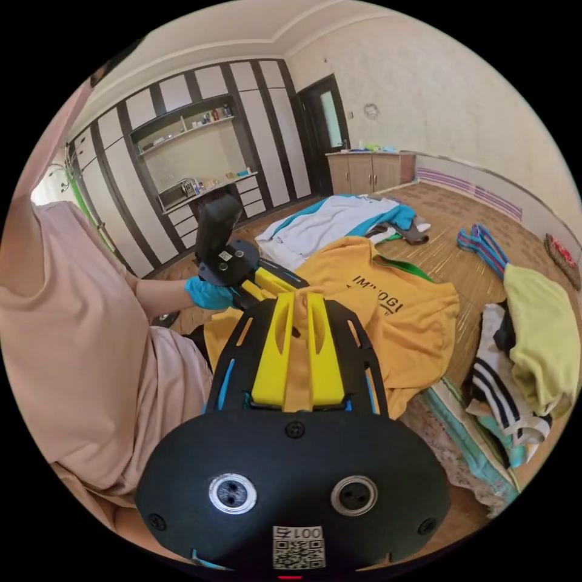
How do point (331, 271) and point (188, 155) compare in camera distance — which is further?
point (188, 155)

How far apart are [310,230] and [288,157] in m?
3.028

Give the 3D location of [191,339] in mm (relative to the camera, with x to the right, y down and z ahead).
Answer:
(-229, 101, 345)

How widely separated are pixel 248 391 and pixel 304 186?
12.759 ft

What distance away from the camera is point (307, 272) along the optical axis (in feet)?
1.764

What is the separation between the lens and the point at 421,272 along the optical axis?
1.473ft

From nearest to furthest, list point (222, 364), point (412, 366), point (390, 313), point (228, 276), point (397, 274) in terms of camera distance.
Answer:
point (222, 364) < point (228, 276) < point (412, 366) < point (390, 313) < point (397, 274)

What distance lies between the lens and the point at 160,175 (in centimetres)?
205.2

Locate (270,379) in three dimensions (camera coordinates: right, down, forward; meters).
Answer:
(-0.009, 0.035, 0.065)

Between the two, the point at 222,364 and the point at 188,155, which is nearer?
the point at 222,364

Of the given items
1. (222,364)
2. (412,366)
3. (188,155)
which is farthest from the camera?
(188,155)

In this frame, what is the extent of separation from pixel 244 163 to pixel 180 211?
1.559 meters

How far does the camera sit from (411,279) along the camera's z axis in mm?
452

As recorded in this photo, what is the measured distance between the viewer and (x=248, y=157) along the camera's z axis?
8.366ft

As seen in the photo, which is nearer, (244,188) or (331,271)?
(331,271)

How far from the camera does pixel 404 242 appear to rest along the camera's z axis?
640 millimetres

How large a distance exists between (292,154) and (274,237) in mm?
3042

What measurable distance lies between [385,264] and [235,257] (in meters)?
0.496

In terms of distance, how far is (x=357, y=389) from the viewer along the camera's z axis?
0.197 feet

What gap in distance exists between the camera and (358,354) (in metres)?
0.074

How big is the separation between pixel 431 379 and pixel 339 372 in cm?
35.7

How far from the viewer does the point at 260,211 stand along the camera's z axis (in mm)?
3094

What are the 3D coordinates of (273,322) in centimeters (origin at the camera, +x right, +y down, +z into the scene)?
(-1.0, 1.5, 9.2)
